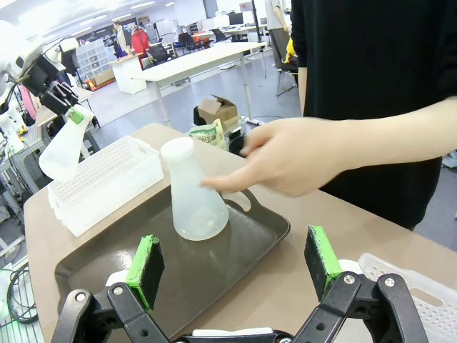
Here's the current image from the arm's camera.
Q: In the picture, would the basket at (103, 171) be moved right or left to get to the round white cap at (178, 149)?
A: Right.
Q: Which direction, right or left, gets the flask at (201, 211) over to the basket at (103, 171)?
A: Left.
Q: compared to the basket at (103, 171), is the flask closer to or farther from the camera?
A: Closer.
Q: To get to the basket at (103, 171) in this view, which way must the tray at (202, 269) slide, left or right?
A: Left.
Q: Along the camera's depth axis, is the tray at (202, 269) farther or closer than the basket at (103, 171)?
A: Closer.
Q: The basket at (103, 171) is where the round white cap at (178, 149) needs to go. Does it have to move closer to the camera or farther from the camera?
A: Farther.
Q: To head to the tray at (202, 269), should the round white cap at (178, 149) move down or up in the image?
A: Down.
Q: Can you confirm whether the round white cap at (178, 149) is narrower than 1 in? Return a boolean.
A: False
